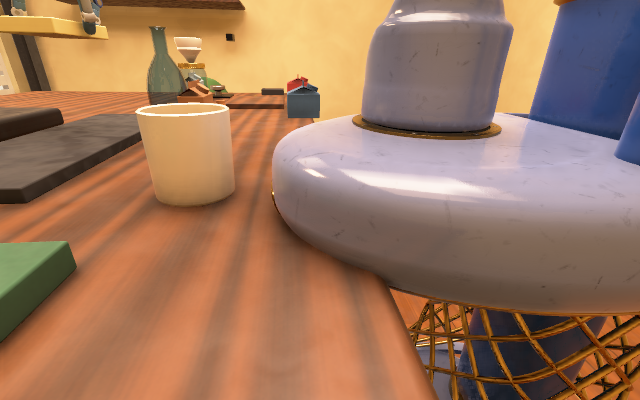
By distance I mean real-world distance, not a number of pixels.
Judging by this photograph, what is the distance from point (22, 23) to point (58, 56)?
11.599 ft

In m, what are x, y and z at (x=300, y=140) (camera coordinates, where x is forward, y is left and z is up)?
(0.294, 0.019, 0.057)

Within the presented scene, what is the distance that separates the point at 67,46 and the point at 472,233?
4.11 meters

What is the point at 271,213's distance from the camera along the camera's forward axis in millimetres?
317

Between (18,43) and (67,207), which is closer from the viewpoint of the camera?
(67,207)

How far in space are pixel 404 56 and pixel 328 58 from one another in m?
3.32

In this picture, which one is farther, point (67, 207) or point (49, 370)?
point (67, 207)

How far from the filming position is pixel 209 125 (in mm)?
302

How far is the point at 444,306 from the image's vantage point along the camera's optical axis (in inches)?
20.26

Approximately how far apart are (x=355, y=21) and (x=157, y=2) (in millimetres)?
1840

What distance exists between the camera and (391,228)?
204 mm

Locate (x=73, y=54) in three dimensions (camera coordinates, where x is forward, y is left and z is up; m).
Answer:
(3.057, 2.432, 1.435)

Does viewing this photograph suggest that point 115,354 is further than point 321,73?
No

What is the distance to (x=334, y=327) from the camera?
0.598 ft

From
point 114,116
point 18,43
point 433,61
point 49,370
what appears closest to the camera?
point 49,370

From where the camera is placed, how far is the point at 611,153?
0.812 ft

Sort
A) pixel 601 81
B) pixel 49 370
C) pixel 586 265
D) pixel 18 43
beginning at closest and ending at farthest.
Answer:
pixel 49 370 < pixel 586 265 < pixel 601 81 < pixel 18 43

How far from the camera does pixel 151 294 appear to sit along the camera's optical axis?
0.20 meters

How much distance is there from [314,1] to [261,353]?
3556 millimetres

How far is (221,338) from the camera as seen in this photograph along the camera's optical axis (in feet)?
0.57

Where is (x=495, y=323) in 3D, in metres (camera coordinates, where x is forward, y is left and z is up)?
(0.497, -0.282, -0.198)

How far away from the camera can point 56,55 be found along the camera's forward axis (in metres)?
3.05

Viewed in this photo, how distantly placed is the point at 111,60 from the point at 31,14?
0.72m
